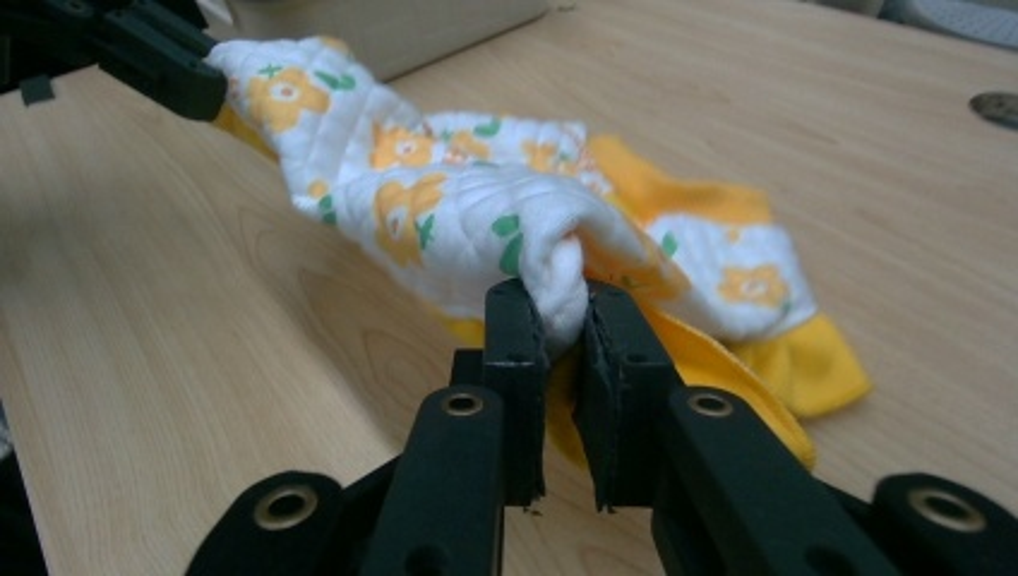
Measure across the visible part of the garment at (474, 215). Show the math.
Actual size ≈ 25.7 cm
Edge pixels: (216, 124), (846, 346)
Size in pixels = √((846 − 216)² + (346 − 124)²) = 668 px
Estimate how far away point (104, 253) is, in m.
0.277
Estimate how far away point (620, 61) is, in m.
0.392
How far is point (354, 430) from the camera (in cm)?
20.0
